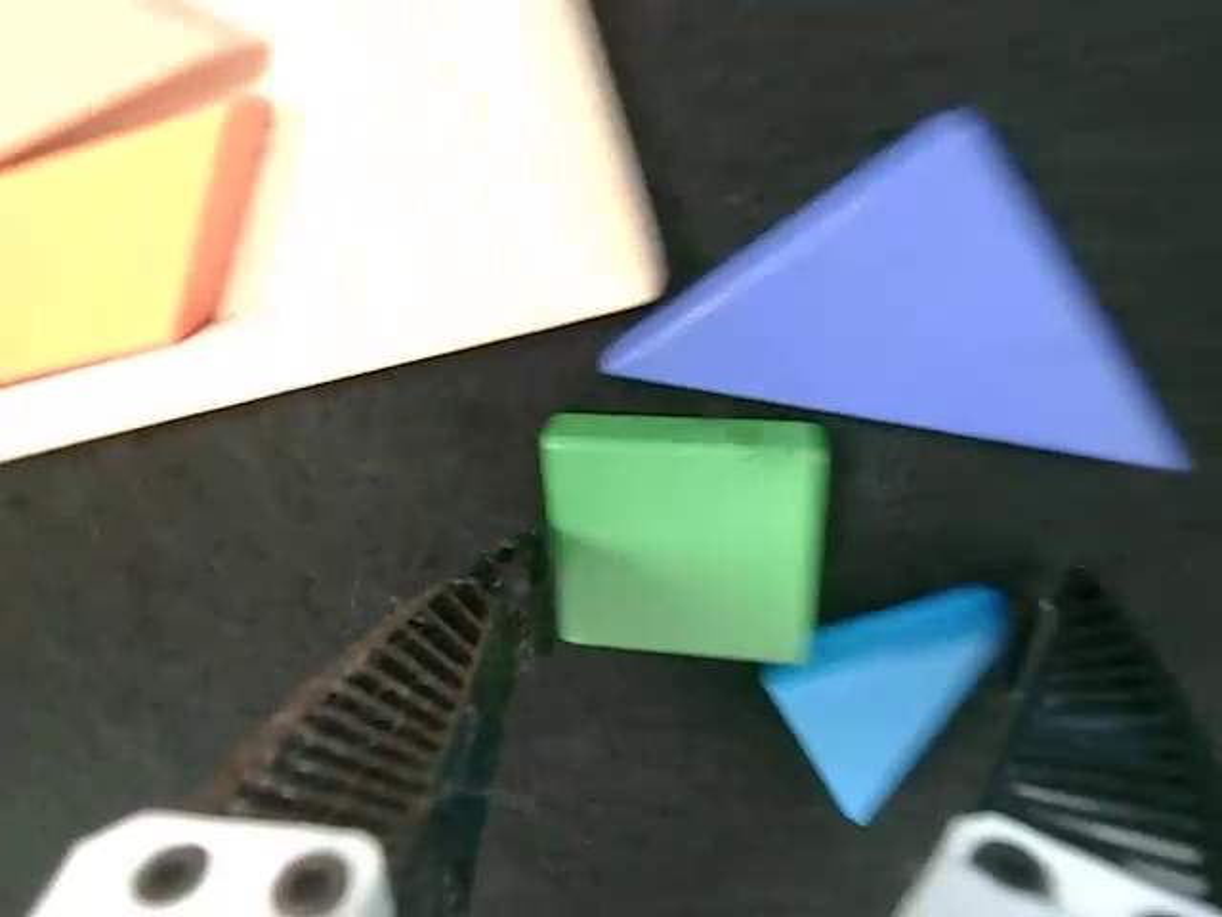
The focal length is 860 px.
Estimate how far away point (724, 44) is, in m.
0.098
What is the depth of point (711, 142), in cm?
10.4
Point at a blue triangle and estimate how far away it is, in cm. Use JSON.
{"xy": [919, 297], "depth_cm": 10.4}
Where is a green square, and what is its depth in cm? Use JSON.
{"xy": [684, 520], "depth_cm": 12.1}
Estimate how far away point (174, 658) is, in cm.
15.9
